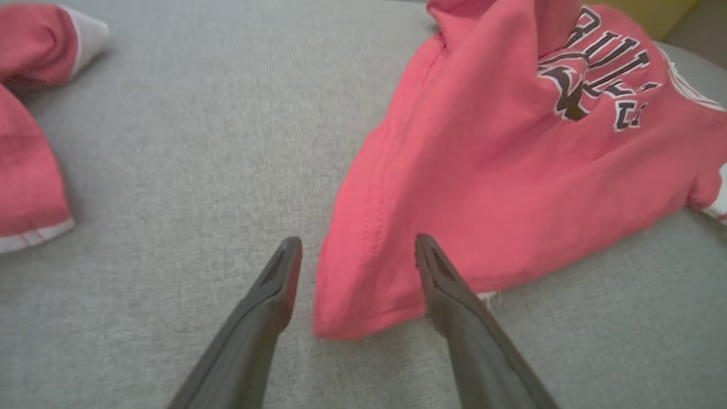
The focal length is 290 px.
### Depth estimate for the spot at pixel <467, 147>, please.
Approximately 15.9 cm.

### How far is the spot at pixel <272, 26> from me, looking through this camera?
Approximately 23.7 cm.

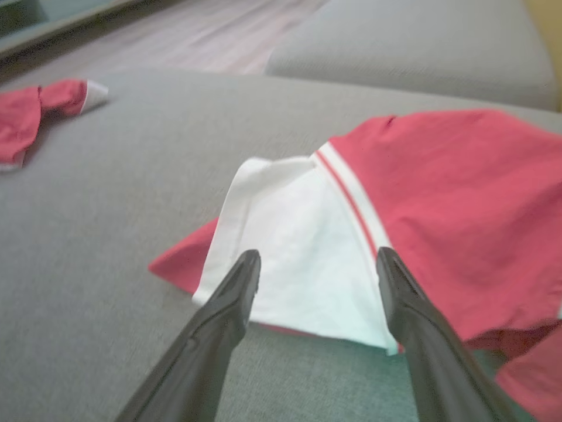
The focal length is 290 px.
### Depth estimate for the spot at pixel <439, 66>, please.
Approximately 48.5 cm.

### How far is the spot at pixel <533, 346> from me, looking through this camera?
Approximately 10.8 cm.

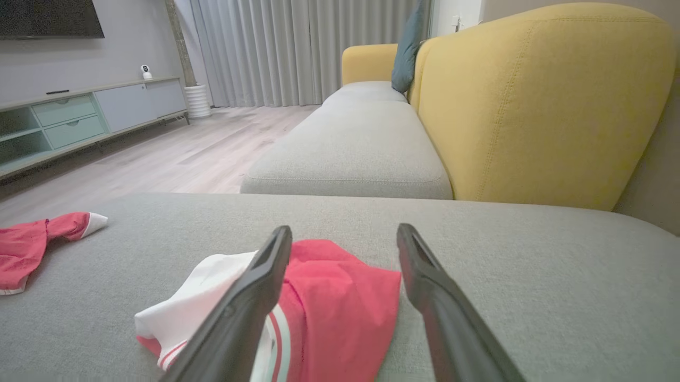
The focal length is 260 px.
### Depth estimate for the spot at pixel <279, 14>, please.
Approximately 323.6 cm.

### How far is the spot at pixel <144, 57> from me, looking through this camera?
Approximately 269.8 cm.

